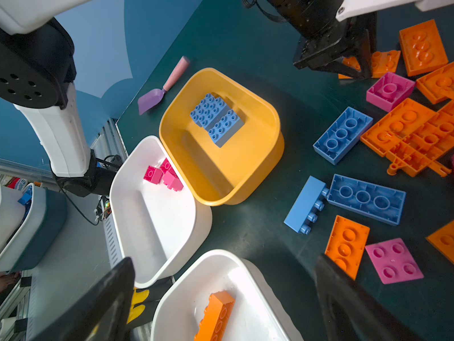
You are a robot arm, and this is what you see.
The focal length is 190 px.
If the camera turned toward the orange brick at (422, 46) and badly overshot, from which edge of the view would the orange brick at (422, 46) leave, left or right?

left

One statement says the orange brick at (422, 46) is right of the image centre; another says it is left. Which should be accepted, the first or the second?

the first

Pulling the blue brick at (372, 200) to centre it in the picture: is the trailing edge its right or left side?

right

